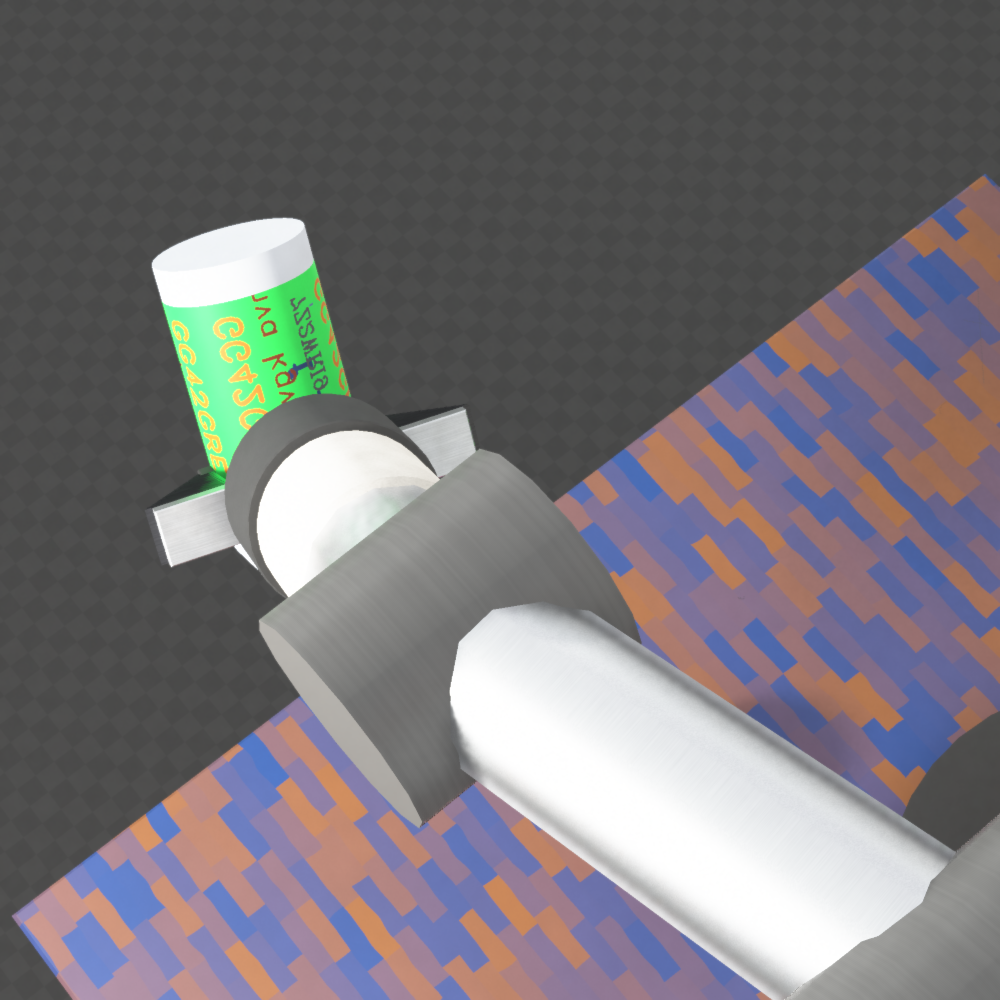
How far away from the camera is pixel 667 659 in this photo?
4.397 feet

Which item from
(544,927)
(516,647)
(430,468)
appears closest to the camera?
(516,647)

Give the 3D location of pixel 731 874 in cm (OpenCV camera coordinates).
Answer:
(6.6, 10.7, 72.2)

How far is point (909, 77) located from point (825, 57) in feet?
0.248

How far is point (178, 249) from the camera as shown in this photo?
104.2 cm

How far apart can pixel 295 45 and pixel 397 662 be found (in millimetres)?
1548

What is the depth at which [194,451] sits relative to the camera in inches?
82.61

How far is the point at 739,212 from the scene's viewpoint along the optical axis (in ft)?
7.073

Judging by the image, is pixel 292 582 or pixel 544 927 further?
pixel 544 927

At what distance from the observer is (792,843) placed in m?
0.717

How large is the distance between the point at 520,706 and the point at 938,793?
1.835 ft

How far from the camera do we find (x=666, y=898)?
74.1cm

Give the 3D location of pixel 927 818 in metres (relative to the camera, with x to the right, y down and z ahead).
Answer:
(0.216, 0.161, 1.277)

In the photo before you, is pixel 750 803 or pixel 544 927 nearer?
pixel 750 803

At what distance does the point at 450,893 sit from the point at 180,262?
1.376 feet

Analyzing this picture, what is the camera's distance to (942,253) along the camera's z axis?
1428mm

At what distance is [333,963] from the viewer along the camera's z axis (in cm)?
128.5

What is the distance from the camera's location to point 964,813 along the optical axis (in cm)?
128.2

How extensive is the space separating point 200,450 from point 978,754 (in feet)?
3.160

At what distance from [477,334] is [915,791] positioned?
36.28 inches

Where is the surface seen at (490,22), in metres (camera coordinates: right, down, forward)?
(-0.008, -0.426, 2.253)

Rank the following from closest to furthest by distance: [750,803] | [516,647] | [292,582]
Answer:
[750,803] → [516,647] → [292,582]

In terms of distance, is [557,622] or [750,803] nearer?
[750,803]
